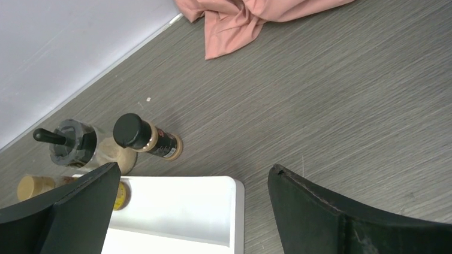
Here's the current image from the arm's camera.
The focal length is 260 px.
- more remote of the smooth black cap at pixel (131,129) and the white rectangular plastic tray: the white rectangular plastic tray
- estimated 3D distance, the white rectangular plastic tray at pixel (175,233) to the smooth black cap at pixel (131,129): 157 millimeters
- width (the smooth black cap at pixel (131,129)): 44 millimeters
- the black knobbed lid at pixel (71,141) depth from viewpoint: 322 millimeters
